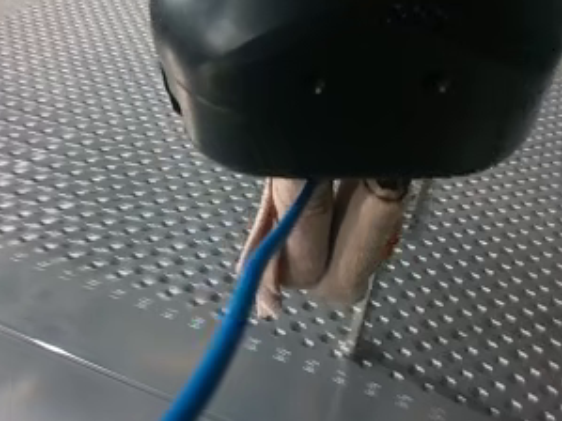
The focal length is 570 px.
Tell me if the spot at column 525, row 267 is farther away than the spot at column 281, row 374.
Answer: yes
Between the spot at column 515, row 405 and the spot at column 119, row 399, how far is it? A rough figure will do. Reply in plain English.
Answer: Roughly 23 cm.
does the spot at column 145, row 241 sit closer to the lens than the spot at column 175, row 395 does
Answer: no
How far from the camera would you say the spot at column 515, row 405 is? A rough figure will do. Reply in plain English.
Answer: I'd say 34 cm.
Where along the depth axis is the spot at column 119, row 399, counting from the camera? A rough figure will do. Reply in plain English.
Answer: It's roughly 32 cm from the lens.
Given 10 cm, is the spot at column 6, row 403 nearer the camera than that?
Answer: no
